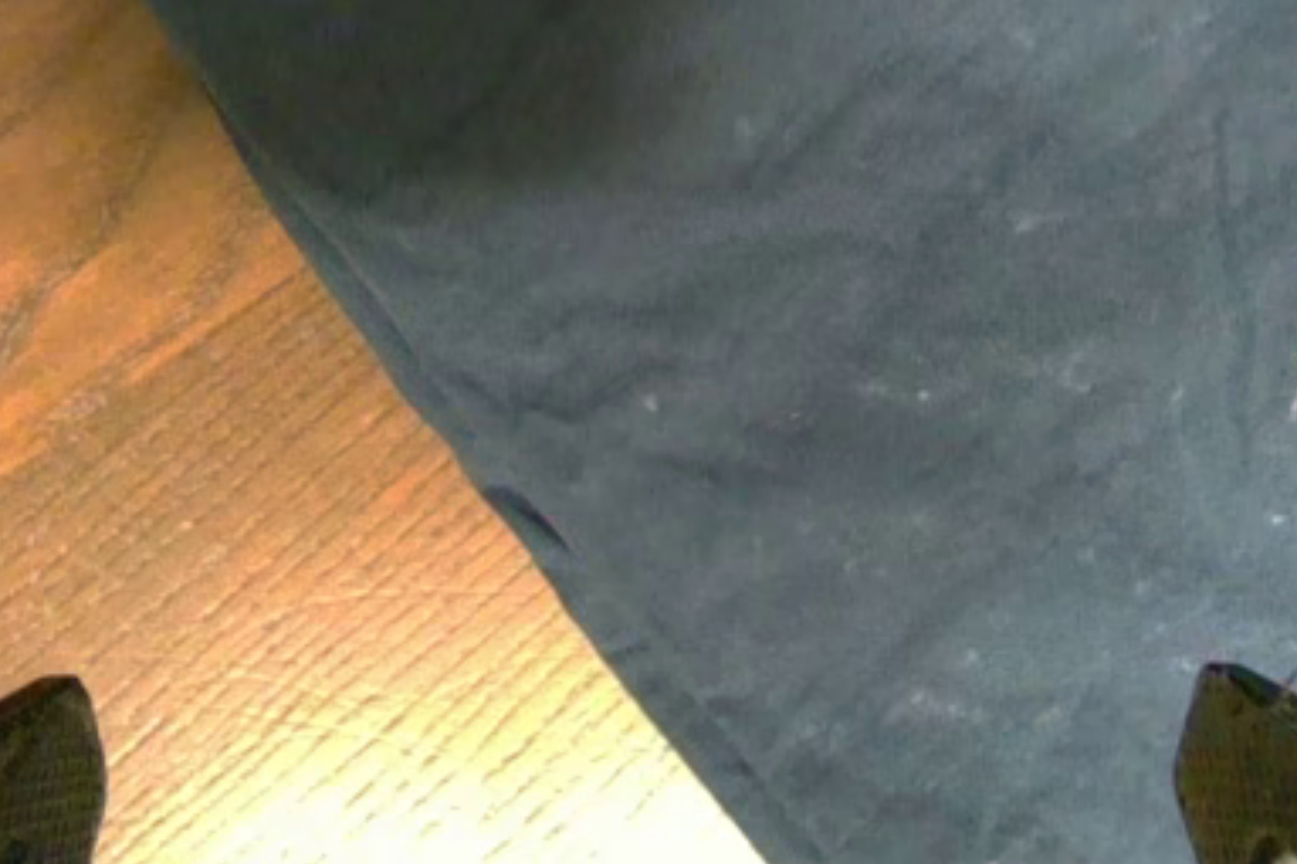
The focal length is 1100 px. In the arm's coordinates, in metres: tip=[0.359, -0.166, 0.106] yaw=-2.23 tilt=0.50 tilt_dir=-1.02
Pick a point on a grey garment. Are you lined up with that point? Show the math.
Grey garment: at (990, 174)
Going straight down, the gripper lands at: (518, 572)
Offset right in the picture ≈ 0.088 m
Offset up in the picture ≈ 0.076 m
Picture right, in the arm's axes = (cos(yaw), sin(yaw)) = (cos(-2.23), sin(-2.23)) = (-0.612, -0.790)
Picture up, in the arm's axes = (-sin(yaw), cos(yaw)) = (0.790, -0.612)
Move = offset right · picture right + offset up · picture up = 0.088 · (-0.612, -0.790) + 0.076 · (0.790, -0.612) = (0.006, -0.116) m
Goal = tip + move = (0.359, -0.166) + (0.006, -0.116) = (0.365, -0.282) m
Length of the move = √(0.006² + (-0.116)²) = 0.116 m
Lined up (within 0.02 m)? 0.116 ≥ 0.02, so no
